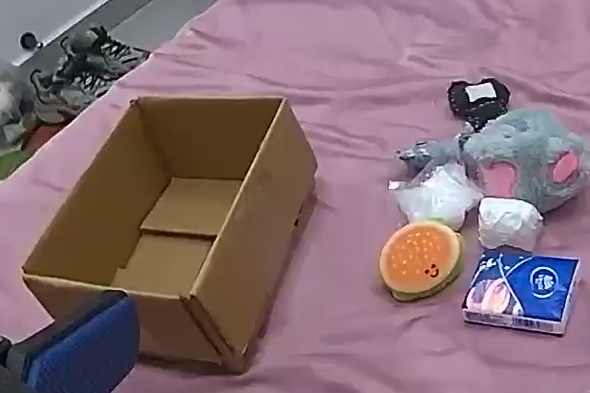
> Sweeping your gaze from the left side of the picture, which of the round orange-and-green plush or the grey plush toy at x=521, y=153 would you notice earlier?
the round orange-and-green plush
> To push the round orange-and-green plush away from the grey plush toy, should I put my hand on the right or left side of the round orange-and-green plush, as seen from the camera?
right
